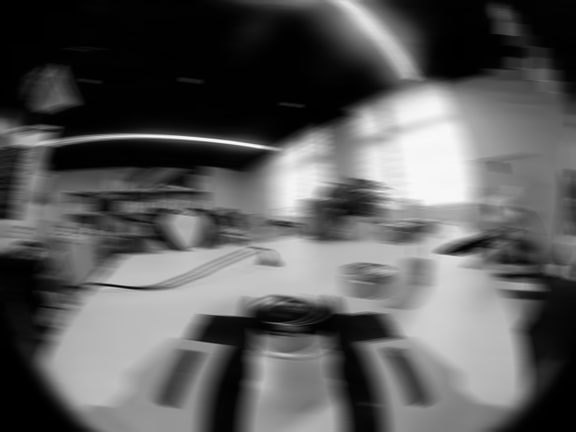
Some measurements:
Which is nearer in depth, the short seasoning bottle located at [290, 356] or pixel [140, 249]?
the short seasoning bottle located at [290, 356]
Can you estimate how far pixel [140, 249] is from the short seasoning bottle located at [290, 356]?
4.82 m
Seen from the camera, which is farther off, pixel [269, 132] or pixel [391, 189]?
pixel [269, 132]
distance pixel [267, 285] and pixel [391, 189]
2.41 m
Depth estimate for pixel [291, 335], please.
0.08 m
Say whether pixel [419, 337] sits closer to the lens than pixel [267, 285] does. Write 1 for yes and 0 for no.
1
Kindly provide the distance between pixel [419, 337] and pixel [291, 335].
0.16 m
